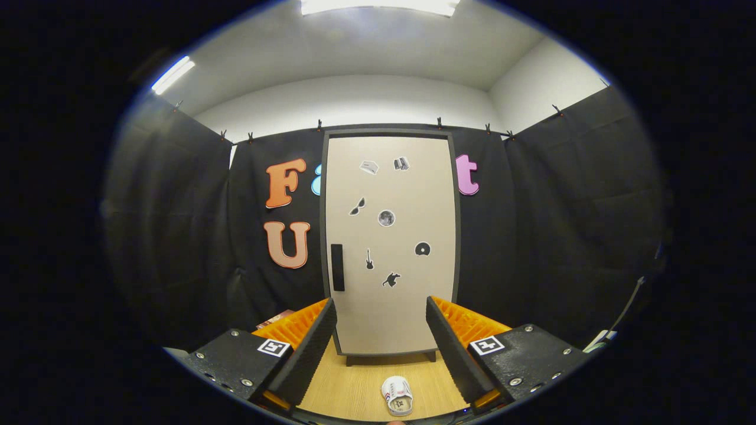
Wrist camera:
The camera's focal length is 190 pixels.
the cabinet seen at (390,248)_width - 36.7 centimetres
the cabinet seen at (390,248) distance to camera - 49.7 centimetres
